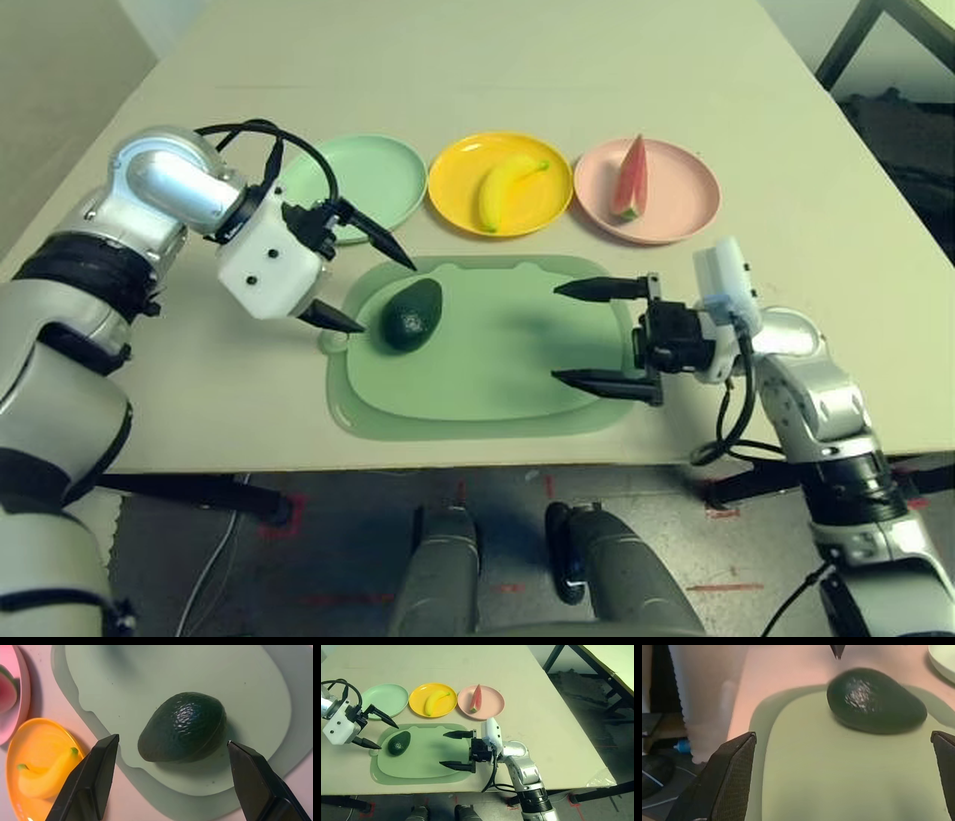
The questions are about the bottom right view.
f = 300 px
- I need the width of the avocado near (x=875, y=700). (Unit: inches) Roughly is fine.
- 2 inches, roughly.
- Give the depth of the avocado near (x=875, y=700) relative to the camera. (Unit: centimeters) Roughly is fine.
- It's 27 centimeters away.
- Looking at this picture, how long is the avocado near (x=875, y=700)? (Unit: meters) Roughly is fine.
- close to 0.10 meters
